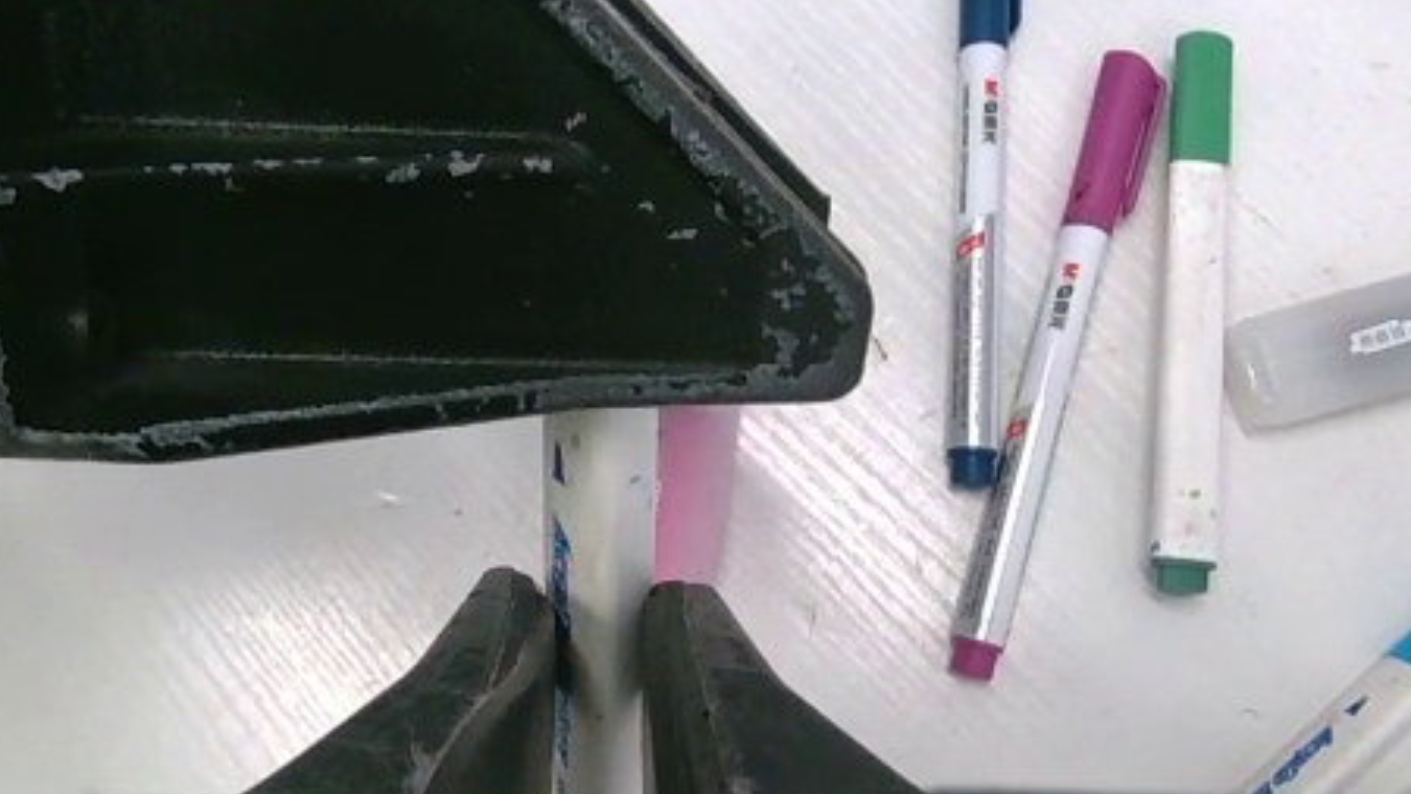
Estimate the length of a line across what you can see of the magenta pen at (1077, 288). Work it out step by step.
True size: about 13.9 cm
Edge pixels: (974, 676), (1139, 58)
Size in the image = sqrt((1139 - 974)^2 + (676 - 58)^2) = 640 px
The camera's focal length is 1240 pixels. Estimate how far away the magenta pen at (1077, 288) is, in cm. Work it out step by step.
Depth = focal length * true size / size in the image = 1240 * 13.9 / 640 = 26.9 cm
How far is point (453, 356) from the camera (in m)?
0.116
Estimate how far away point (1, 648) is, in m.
0.291
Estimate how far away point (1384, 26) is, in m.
0.271
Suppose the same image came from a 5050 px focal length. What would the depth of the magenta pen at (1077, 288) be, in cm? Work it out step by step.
Depth = focal length * true size / size in the image = 5050 * 13.9 / 640 = 109.7 cm
